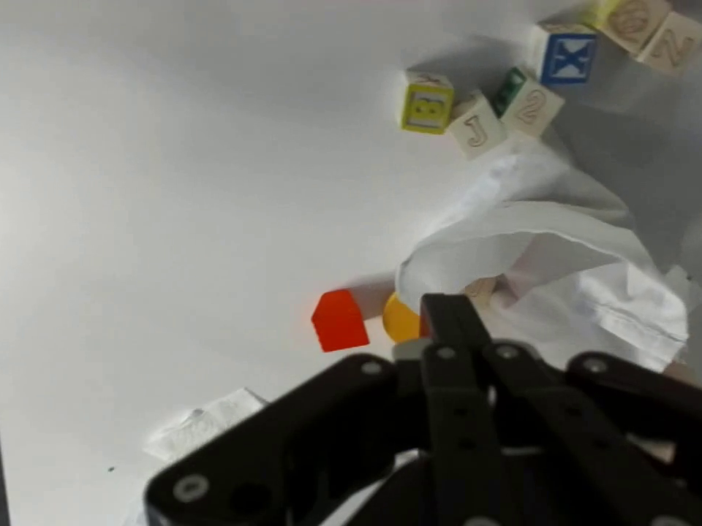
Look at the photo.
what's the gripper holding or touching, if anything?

hard to tell, its tips are by the white bag or cloth

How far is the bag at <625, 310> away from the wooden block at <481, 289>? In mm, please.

Looks like 101 mm.

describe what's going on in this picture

a black gripper reaches over a pale surface with a crumpled white bag or cloth on the right. lettered toy blocks are grouped near the top, and a few plain red and orange-yellow pieces sit near the gripper's tip. there's also a bit of crumpled white material at the lower left.

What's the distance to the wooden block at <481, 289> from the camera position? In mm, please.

Maybe 390 mm.

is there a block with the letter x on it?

yes, there's one with a blue face showing an x.

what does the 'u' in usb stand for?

universal

